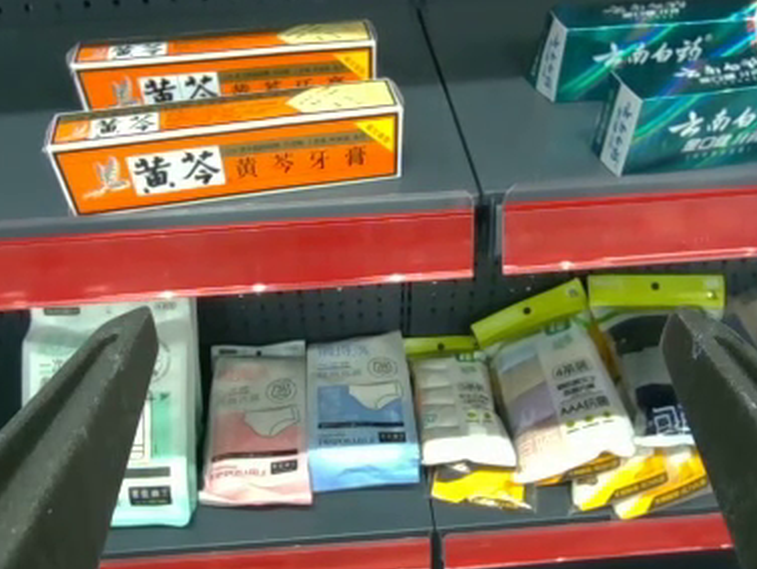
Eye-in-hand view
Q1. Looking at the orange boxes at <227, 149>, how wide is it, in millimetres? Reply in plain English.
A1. Side to side, the width of the orange boxes at <227, 149> is about 50 mm.

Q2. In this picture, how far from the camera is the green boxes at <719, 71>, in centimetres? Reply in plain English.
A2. From the lens, the green boxes at <719, 71> is about 36.3 cm away.

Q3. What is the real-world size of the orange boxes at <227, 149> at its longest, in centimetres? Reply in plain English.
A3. The estimated length of the orange boxes at <227, 149> is 18.1 cm.

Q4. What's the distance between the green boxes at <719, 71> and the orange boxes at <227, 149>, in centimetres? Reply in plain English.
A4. The green boxes at <719, 71> and the orange boxes at <227, 149> are 27.2 cm apart.

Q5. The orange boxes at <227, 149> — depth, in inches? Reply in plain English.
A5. The camera sees the orange boxes at <227, 149> at a depth of 13.8 in.

